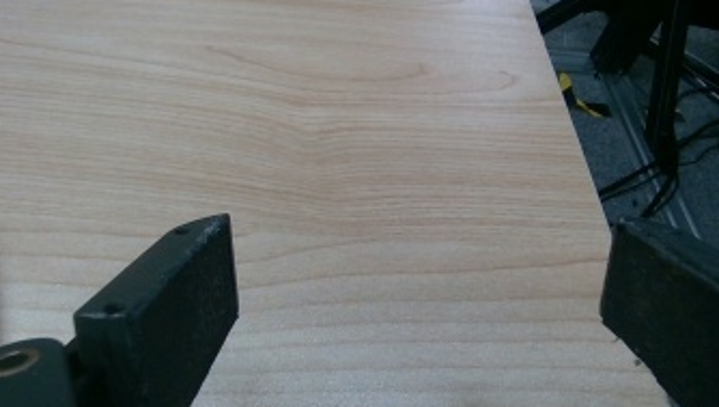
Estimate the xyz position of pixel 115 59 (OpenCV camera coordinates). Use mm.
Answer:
(-103, -61, 201)

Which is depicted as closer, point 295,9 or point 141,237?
point 141,237

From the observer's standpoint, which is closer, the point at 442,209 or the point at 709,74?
the point at 442,209

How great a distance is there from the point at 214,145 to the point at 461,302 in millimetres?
106

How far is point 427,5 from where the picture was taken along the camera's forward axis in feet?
0.801

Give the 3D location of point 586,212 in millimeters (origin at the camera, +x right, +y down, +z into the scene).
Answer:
(84, 3, 169)

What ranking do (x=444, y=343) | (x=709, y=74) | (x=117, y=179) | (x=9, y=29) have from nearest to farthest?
(x=444, y=343)
(x=117, y=179)
(x=9, y=29)
(x=709, y=74)

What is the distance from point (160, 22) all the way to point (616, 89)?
3.571 ft

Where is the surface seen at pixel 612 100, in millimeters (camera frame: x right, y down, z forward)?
(567, -232, 1024)

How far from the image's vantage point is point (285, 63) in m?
0.207

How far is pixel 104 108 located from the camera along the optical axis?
0.604ft

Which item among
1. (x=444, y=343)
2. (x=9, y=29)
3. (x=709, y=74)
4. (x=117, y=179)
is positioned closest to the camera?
(x=444, y=343)

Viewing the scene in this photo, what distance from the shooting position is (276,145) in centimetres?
17.9

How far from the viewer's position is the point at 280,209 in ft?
0.531

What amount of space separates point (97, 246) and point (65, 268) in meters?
0.010

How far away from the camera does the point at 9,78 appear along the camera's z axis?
19.0cm

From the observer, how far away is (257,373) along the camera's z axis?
0.129 metres

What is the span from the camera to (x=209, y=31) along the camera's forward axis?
0.713ft

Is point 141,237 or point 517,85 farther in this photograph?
point 517,85

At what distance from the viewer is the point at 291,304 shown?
0.142 metres

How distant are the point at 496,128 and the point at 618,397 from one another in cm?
10.8

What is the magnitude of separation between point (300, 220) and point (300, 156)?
1.14 inches

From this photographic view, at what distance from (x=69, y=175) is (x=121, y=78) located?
0.168 ft
